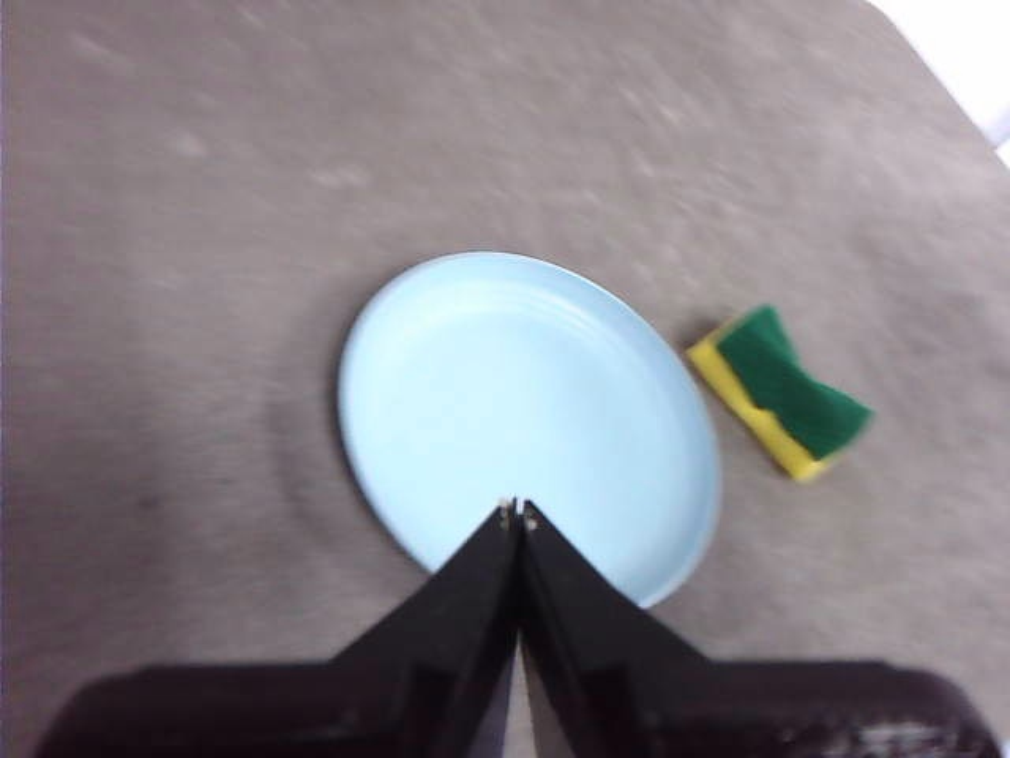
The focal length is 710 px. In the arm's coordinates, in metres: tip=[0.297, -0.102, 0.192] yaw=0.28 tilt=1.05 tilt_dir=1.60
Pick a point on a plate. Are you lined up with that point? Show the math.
Plate: pixel (499, 378)
Going straight down, the gripper lands at: (327, 725)
Offset right in the image ≈ 0.061 m
Offset up in the image ≈ 0.169 m
Image right, in the arm's axes = (cos(yaw), sin(yaw)) = (cos(0.28), sin(0.28)) = (0.961, 0.276)
Image up, in the arm's axes = (-sin(yaw), cos(yaw)) = (-0.276, 0.961)
Move = offset right · image right + offset up · image up = 0.061 · (0.961, 0.276) + 0.169 · (-0.276, 0.961) = (0.012, 0.179) m
Target = tip + move = (0.297, -0.102) + (0.012, 0.179) = (0.309, 0.077) m
Length of the move = √(0.012² + 0.179²) = 0.179 m
Lined up (within 0.02 m)? 0.179 ≥ 0.02, so no
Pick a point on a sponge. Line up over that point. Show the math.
Sponge: pixel (800, 417)
Going straight down, the gripper lands at: (327, 725)
Offset right in the image ≈ 0.253 m
Offset up in the image ≈ 0.184 m
Image right, in the arm's axes = (cos(yaw), sin(yaw)) = (cos(0.28), sin(0.28)) = (0.961, 0.276)
Image up, in the arm's axes = (-sin(yaw), cos(yaw)) = (-0.276, 0.961)
Move = offset right · image right + offset up · image up = 0.253 · (0.961, 0.276) + 0.184 · (-0.276, 0.961) = (0.192, 0.247) m
Target = tip + move = (0.297, -0.102) + (0.192, 0.247) = (0.489, 0.145) m
Length of the move = √(0.192² + 0.247²) = 0.313 m
Lined up to begin with (within 0.02 m)? 0.313 ≥ 0.02, so no
